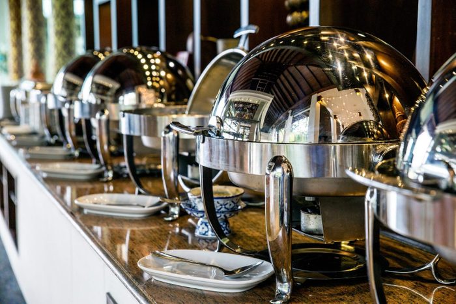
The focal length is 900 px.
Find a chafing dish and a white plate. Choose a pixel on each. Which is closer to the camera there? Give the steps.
Chafing dish: at (189, 116), depth ~ 209.6 cm
White plate: at (204, 272), depth ~ 160.9 cm
Depths: 160.9 < 209.6
Closer to the camera: white plate
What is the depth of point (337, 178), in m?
1.499
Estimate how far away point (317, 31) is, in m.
1.613
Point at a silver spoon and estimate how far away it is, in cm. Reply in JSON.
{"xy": [223, 270], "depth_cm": 159.8}
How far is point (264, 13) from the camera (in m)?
2.526
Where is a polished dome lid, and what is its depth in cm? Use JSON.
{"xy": [318, 91], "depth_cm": 151.3}
